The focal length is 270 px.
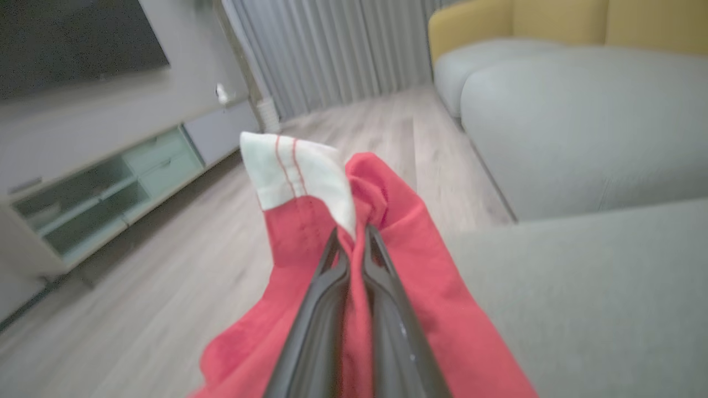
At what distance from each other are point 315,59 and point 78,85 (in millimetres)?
2396

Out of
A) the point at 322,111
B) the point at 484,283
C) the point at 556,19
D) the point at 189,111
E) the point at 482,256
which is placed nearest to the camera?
the point at 484,283

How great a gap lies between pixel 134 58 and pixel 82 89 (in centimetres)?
42.1

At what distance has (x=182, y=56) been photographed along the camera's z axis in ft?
7.383

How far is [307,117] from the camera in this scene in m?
3.357

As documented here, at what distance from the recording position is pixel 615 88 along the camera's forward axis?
551 mm

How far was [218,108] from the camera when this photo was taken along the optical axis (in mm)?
2119

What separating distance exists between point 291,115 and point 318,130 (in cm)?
131.3

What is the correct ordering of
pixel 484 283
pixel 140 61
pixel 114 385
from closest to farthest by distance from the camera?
1. pixel 484 283
2. pixel 114 385
3. pixel 140 61

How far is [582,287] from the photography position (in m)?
0.207

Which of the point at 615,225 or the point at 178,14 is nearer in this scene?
the point at 615,225

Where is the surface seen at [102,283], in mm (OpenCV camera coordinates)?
(-1209, 348, 1242)

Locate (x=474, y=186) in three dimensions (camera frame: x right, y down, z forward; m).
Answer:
(0.476, -0.101, 1.076)

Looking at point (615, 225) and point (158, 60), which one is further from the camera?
point (158, 60)

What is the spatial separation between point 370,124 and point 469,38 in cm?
106.2

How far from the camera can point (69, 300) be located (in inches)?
46.90

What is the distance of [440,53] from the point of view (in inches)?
90.63

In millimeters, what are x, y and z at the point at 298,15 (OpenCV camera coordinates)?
(-647, -2265, 3063)

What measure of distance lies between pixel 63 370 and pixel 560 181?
4.902ft

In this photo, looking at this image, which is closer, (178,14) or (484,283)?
(484,283)

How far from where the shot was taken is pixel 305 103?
3.582 m

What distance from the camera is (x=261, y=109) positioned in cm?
282.9

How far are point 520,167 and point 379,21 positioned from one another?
3.089 metres
